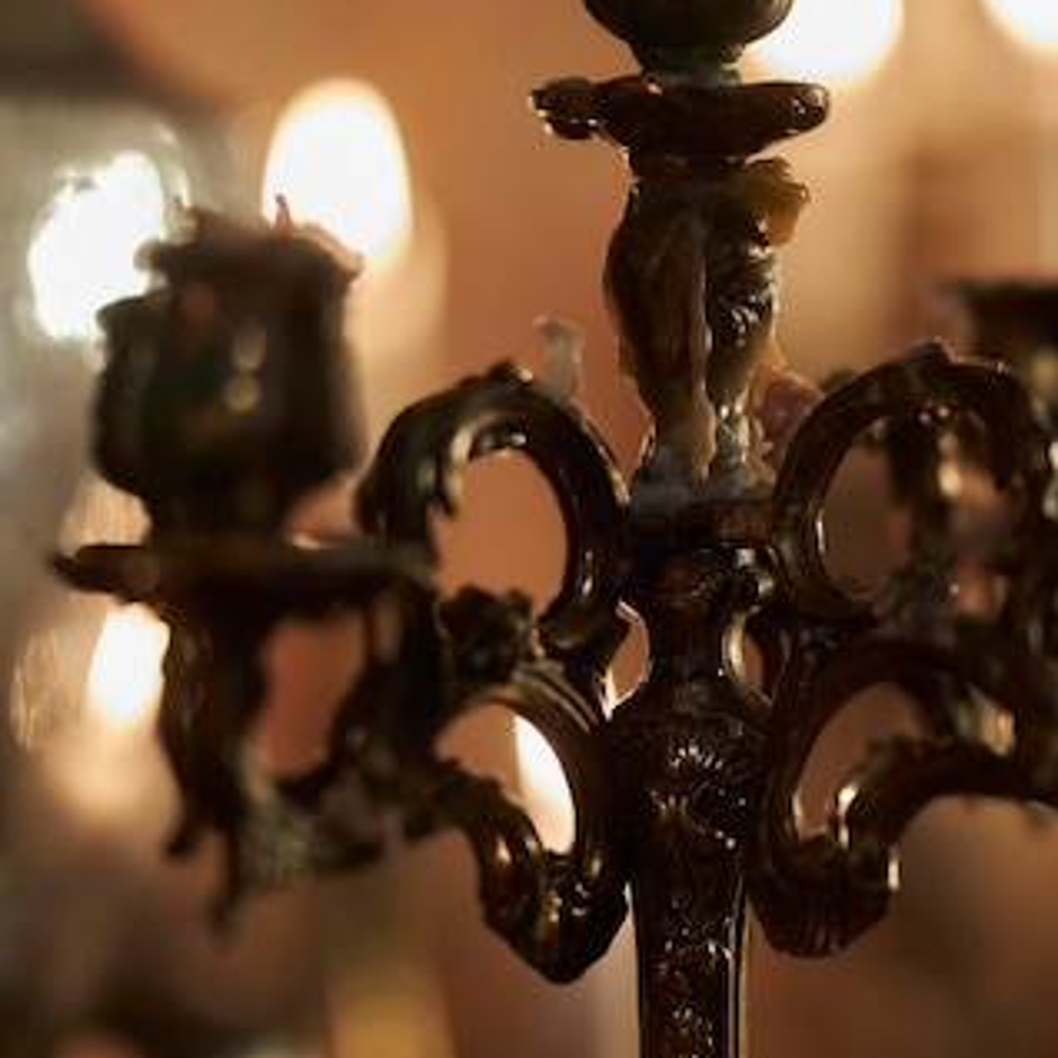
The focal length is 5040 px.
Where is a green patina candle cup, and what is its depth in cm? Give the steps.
Position in the image: (227, 380)
Edge pixels: (184, 527), (274, 231)
Span in pixels = sqrt((274 - 184)**2 + (527 - 231)**2) = 309 px
Real span ~ 3.4 cm
Distance from the camera = focal length * real span / span in pixels = 5040 * 3.4 / 309 = 55.5 cm
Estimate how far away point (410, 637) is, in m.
0.580
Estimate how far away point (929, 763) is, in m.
0.605
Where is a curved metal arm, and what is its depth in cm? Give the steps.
Position in the image: (560, 464)
Edge pixels: (414, 404), (620, 623)
Span in pixels = sqrt((620 - 414)**2 + (623 - 404)**2) = 301 px
Real span ~ 3.6 cm
Distance from the camera = focal length * real span / span in pixels = 5040 * 3.6 / 301 = 60.3 cm
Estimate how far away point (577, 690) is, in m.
0.617
